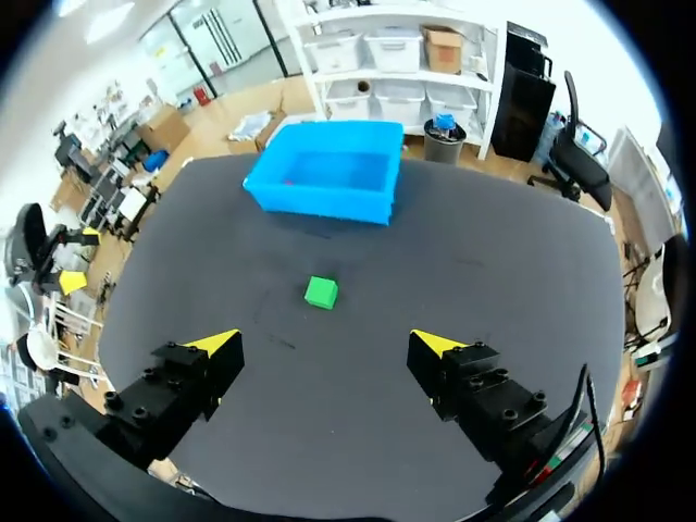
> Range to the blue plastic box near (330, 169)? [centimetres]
39.5 centimetres
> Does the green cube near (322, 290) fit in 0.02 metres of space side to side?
no
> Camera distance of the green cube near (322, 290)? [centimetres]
26.7 centimetres
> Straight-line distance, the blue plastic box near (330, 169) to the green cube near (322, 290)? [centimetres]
23.4 centimetres
